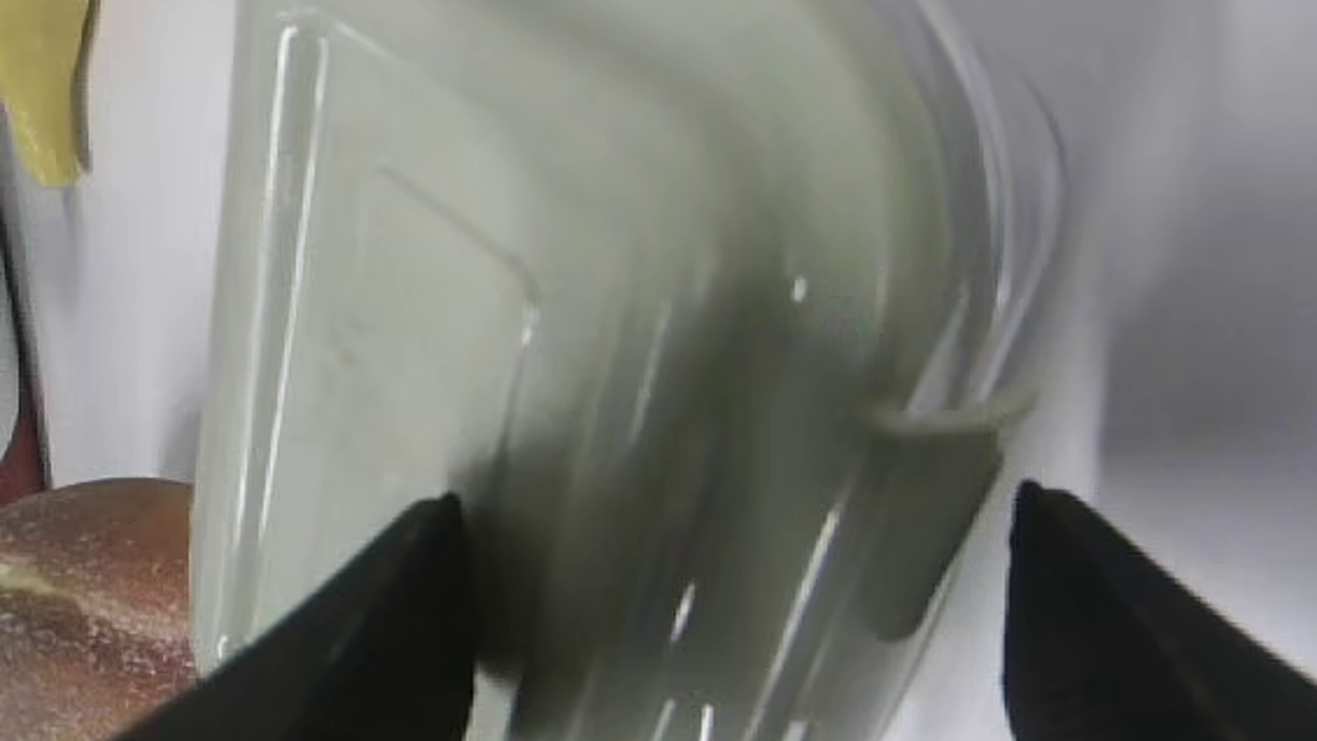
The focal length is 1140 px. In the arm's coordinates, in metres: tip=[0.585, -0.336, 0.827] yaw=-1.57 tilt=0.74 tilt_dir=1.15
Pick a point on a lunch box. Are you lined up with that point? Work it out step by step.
Lunch box: at (632, 278)
Where the gripper would land if it went straight down: (740, 569)
Offset right in the picture ≈ 0.004 m
Offset up in the picture ≈ 0.033 m
Picture right, in the arm's axes = (cos(yaw), sin(yaw)) = (cos(-1.57), sin(-1.57)) = (0.001, -1.000)
Picture up, in the arm's axes = (-sin(yaw), cos(yaw)) = (1.000, 0.001)
Move = offset right × picture right + offset up × picture up = 0.004 × (0.001, -1.000) + 0.033 × (1.000, 0.001) = (0.033, -0.004) m
Target = tip + move = (0.585, -0.336) + (0.033, -0.004) = (0.618, -0.340) m
Length of the move = √(0.033² + (-0.004)²) = 0.033 m
Lined up (within 0.02 m)? 0.033 ≥ 0.02, so no
